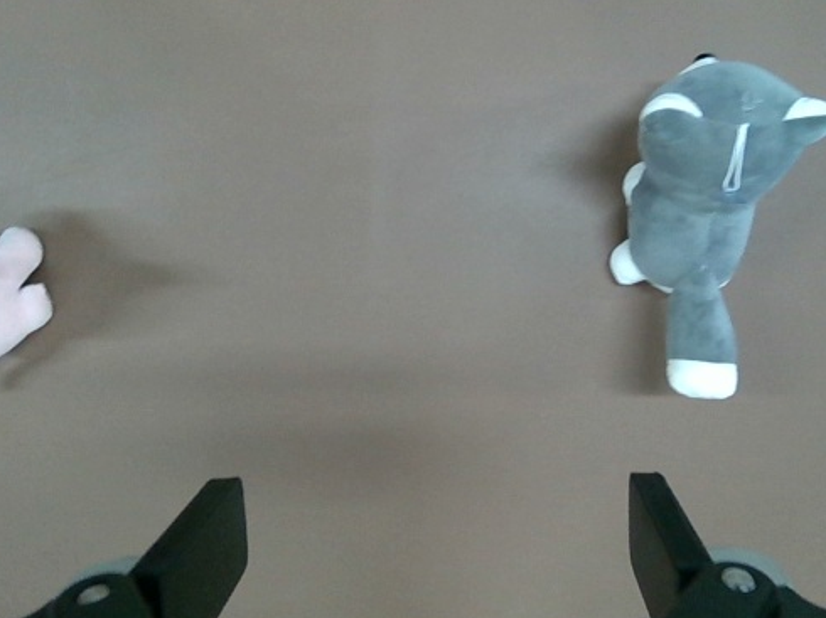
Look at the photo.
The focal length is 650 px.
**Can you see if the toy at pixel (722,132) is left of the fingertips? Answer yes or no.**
no

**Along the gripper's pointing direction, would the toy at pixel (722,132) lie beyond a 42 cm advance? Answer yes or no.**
no

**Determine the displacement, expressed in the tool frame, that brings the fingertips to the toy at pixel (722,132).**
right: 18.2 cm, then up: 10.7 cm, then forward: 30.2 cm

